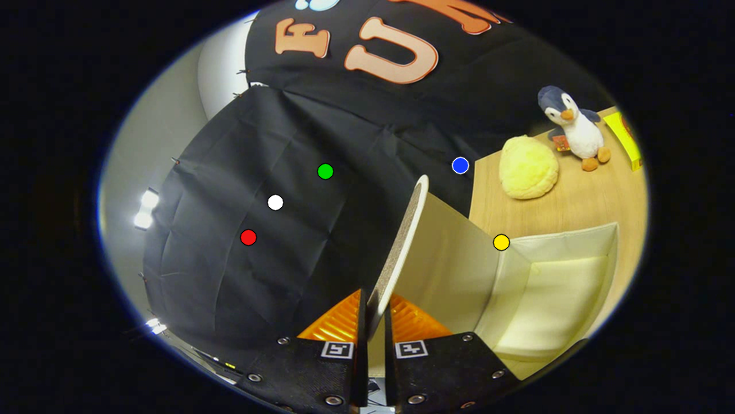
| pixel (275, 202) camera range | 75.3 cm. |
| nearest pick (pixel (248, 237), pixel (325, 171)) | Pixel (248, 237). |
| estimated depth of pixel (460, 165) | 85.0 cm. |
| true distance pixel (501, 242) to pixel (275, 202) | 85.8 cm. |
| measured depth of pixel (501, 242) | 42.2 cm. |
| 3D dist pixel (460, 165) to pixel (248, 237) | 106.4 cm. |
